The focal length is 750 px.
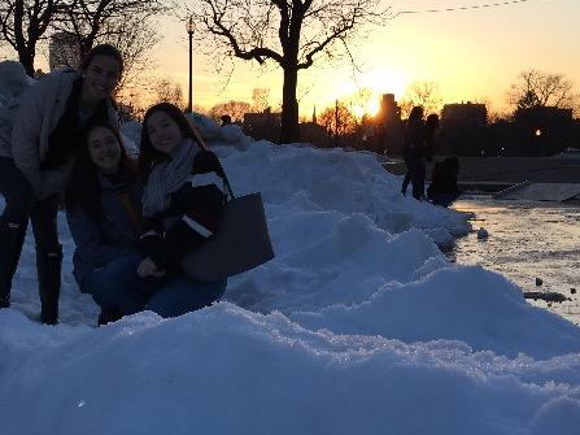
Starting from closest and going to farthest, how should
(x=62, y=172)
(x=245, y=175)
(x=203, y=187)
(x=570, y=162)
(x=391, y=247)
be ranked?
1. (x=203, y=187)
2. (x=62, y=172)
3. (x=391, y=247)
4. (x=245, y=175)
5. (x=570, y=162)

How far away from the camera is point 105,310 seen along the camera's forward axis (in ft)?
13.9

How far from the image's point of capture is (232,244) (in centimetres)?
389

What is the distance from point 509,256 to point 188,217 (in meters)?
5.93

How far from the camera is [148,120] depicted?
3.94 m

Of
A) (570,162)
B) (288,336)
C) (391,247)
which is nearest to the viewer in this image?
(288,336)

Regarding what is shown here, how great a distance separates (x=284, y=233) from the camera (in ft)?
27.7

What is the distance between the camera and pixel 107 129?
166 inches

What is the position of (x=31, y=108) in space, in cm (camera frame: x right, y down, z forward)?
(-154, -65, 441)

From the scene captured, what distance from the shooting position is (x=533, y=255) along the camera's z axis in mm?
8986

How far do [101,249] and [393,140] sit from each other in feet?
217

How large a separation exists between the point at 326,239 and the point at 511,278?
1.81 metres

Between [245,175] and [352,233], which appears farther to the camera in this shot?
[245,175]

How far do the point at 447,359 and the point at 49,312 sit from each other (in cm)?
310

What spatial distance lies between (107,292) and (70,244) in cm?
457

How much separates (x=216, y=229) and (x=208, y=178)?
0.27m

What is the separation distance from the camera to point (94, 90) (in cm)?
440

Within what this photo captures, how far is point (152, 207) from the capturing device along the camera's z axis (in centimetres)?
392

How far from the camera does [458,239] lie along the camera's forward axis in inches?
417

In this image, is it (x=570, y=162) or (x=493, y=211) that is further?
(x=570, y=162)

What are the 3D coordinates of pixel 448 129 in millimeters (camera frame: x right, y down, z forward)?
(14302, -7958, 69675)

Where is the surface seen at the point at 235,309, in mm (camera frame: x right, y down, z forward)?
(-194, 328, 2640)
